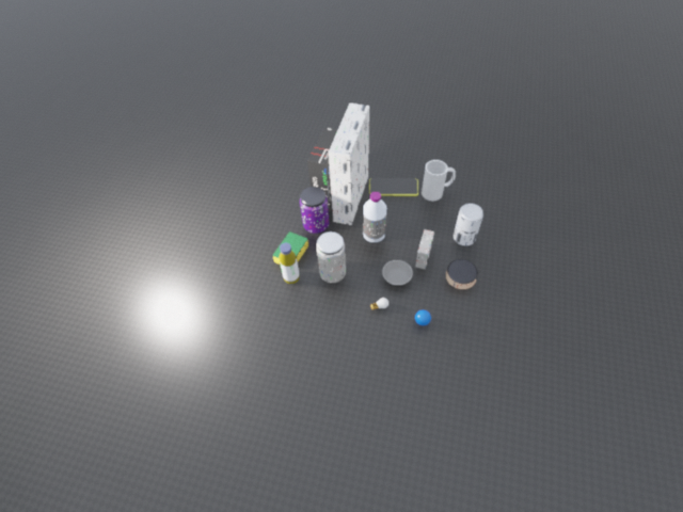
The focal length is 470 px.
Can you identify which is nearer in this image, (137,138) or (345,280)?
(345,280)

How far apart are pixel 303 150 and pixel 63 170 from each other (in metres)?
0.856

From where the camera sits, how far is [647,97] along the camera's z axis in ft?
5.952

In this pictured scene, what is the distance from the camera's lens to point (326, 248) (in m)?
1.251

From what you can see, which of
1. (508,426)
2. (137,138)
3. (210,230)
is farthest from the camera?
(137,138)

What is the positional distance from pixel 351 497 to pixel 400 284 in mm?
554

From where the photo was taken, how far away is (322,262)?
50.75 inches

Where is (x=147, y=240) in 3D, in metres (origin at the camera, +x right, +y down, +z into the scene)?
(-0.606, -0.048, 1.478)

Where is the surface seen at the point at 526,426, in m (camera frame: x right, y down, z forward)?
(0.434, 0.399, 1.108)

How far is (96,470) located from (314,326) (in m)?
0.605

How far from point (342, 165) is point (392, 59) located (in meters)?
0.970

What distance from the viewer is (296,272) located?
1.334 meters

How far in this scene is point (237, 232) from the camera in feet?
4.877

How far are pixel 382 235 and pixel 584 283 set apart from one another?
23.08 inches

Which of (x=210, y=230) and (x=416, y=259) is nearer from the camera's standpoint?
(x=416, y=259)

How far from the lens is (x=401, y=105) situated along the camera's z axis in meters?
1.837

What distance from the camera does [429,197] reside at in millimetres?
1529

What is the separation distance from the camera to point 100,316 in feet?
4.338

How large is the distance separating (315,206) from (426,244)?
1.107ft

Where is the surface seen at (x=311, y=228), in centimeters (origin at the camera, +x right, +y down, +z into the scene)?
(-9.3, -8.4, 145.2)

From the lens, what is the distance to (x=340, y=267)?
131.0cm

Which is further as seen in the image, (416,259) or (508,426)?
(416,259)

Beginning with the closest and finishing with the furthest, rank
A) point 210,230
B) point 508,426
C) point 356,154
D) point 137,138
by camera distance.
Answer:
point 508,426
point 356,154
point 210,230
point 137,138
